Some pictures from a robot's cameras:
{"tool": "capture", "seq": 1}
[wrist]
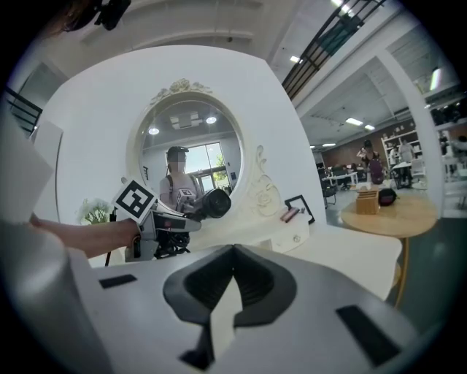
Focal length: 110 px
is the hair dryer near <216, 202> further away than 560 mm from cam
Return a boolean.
false

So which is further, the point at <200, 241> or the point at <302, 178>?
point at <302, 178>

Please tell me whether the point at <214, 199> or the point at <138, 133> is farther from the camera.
point at <138, 133>

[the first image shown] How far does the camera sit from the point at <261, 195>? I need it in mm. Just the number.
441

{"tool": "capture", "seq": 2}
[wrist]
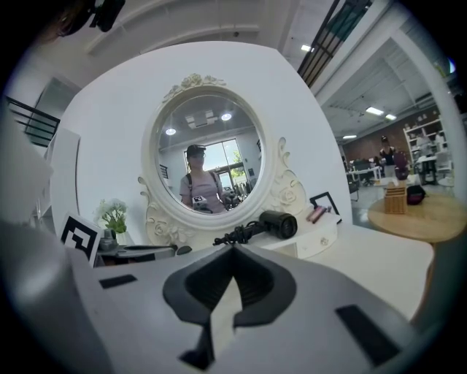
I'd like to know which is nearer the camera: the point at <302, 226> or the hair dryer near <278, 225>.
hair dryer near <278, 225>

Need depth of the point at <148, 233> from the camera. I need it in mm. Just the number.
368

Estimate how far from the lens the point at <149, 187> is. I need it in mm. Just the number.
366

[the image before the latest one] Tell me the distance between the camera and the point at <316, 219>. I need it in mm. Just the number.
536

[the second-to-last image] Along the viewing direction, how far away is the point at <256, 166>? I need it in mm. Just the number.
452

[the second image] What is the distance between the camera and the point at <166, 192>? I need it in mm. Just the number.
391

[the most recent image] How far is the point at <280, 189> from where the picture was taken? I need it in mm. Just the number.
395

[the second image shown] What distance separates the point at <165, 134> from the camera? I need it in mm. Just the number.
427

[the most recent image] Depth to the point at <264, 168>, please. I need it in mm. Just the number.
397

